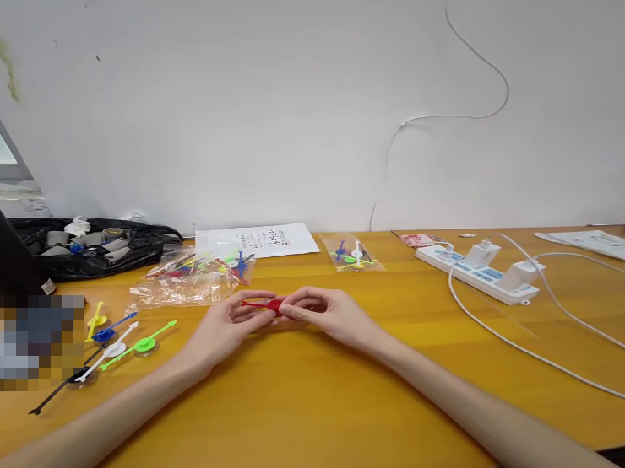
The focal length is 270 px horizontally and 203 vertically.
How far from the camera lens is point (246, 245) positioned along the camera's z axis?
0.61m

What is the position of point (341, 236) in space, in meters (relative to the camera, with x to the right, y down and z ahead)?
(0.067, 0.009, 0.653)

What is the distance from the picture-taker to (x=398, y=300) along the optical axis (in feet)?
1.53

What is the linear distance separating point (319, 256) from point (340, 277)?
99 mm

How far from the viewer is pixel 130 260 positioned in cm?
49.0

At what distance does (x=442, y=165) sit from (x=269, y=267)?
0.53m

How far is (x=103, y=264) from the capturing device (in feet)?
1.52

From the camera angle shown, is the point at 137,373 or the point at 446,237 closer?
the point at 137,373

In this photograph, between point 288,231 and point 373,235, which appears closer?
point 288,231

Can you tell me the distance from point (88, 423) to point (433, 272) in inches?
22.44

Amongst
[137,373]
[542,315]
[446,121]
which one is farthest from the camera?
[446,121]

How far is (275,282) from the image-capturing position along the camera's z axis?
490mm

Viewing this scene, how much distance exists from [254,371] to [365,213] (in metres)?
0.56

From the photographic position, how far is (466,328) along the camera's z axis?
1.366 ft

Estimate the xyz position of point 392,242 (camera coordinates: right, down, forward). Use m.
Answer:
(0.208, 0.031, 0.722)

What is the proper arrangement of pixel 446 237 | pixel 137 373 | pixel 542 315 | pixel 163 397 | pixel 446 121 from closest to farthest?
pixel 163 397
pixel 137 373
pixel 542 315
pixel 446 121
pixel 446 237

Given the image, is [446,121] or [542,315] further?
[446,121]

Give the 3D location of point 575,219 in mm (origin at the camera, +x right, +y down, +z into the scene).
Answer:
(826, -58, 928)

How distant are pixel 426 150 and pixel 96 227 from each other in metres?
0.81

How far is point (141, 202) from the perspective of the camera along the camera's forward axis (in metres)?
0.60

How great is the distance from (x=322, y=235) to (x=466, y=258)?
311 millimetres

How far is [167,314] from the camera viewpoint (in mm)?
366

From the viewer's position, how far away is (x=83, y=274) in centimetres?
44.7
